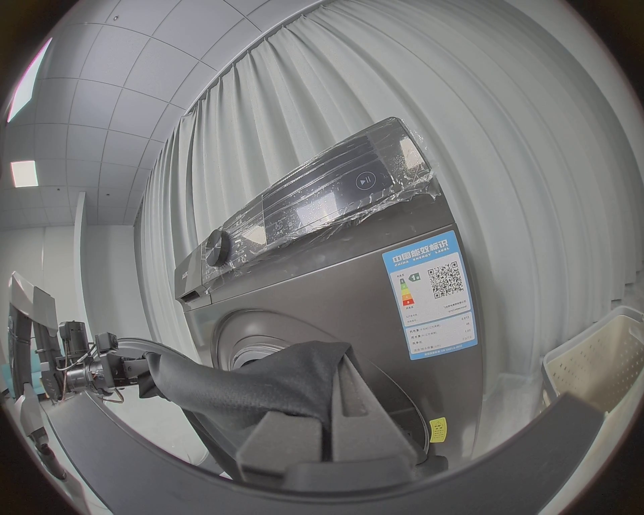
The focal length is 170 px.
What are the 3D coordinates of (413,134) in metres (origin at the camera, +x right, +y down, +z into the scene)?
(0.089, -0.119, 0.138)

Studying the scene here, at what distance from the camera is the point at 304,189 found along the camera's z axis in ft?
0.60

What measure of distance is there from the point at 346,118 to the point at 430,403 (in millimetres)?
922

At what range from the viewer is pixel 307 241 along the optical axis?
0.18 metres

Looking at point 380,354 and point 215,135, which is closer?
point 380,354

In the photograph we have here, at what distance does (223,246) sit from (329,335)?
19.3cm

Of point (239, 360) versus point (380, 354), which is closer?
point (380, 354)

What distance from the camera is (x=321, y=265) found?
0.18 m

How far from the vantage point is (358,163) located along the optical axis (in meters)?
0.15

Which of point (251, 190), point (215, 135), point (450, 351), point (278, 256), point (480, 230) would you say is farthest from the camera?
point (215, 135)

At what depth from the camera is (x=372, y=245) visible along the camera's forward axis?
156mm

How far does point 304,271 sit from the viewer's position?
18.9cm

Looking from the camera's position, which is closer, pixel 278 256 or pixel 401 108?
pixel 278 256

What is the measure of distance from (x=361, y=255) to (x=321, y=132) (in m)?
0.81

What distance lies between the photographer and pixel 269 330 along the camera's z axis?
0.24m

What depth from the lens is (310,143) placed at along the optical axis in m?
0.72

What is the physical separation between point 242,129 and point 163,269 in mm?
1382

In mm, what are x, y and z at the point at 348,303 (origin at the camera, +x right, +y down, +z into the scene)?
(26, 47, 172)

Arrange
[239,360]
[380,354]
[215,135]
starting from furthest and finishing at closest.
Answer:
[215,135]
[239,360]
[380,354]

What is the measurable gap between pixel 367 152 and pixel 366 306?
0.15m

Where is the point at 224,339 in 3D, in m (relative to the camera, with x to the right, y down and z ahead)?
(-0.199, 0.169, 0.305)

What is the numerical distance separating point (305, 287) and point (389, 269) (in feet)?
0.30

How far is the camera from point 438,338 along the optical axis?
134mm
